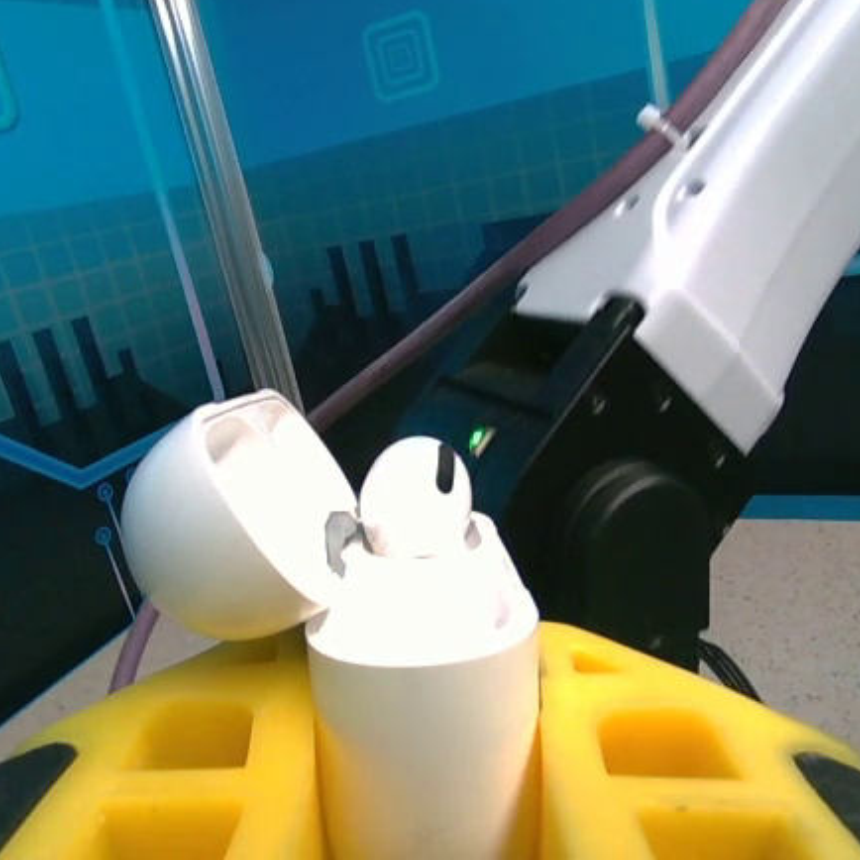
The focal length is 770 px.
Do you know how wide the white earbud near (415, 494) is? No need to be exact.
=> Roughly 0.01 metres.
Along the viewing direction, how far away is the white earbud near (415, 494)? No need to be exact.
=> Roughly 0.07 metres.
